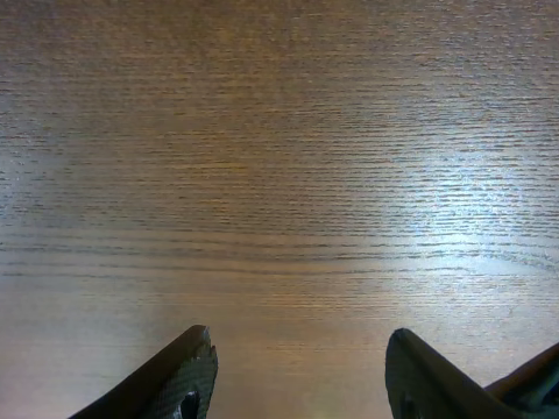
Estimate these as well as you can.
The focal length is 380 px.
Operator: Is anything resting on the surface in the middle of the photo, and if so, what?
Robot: no, nothing is there
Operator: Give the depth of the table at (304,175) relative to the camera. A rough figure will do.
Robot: 17 cm
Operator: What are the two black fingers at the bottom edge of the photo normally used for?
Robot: gripping objects
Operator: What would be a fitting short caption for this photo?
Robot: Robot gripper over a bare brown wooden surface
